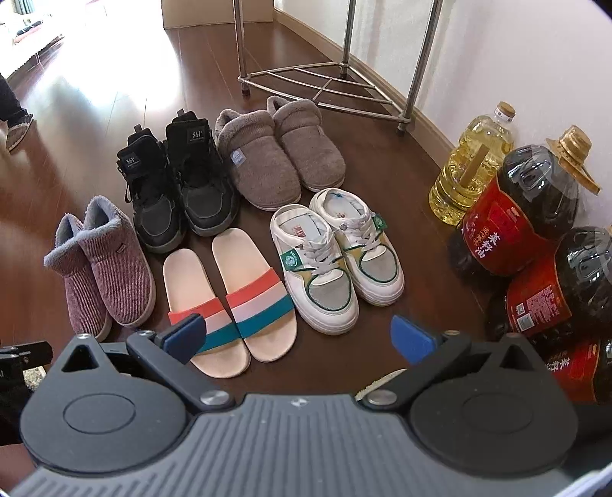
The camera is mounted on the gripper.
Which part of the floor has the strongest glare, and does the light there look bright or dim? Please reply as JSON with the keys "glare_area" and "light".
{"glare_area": "upper left", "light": "bright"}
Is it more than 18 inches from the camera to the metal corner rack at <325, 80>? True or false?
true
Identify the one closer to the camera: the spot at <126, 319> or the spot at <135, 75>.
the spot at <126, 319>
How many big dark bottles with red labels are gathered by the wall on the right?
There are three big dark bottles with red labels.
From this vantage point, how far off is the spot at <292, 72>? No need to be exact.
33 inches
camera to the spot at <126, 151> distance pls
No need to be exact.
17 inches
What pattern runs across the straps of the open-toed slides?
The straps have broad stripes in coral red, pale pink or white, and teal.
